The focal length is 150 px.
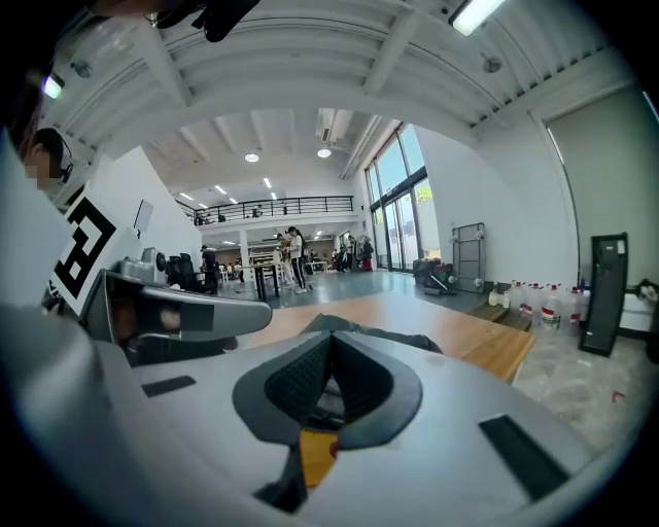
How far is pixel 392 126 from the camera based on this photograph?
3530 mm

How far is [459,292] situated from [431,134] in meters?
3.106

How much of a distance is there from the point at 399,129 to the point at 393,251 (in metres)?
3.826

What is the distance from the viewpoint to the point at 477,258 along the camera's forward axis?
193.5 centimetres

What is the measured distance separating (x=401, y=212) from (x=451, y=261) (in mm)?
2374

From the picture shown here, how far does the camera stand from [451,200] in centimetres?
233.3

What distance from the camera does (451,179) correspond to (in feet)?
7.341

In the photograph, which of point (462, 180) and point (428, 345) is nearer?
point (428, 345)

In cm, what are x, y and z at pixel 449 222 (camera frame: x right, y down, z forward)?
(217.0, -64.1, 246.4)

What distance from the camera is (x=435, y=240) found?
127.00 inches

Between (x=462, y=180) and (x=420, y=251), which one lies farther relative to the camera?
(x=420, y=251)

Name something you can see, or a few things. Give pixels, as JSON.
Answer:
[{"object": "backpack", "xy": [354, 331]}]

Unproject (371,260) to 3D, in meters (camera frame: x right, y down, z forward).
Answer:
(1.528, 0.148, 6.088)

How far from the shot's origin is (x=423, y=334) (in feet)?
1.774

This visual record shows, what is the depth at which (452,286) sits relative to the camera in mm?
2370

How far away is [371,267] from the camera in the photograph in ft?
19.965

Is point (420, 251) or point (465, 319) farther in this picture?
point (420, 251)

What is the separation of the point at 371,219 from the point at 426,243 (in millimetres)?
2889
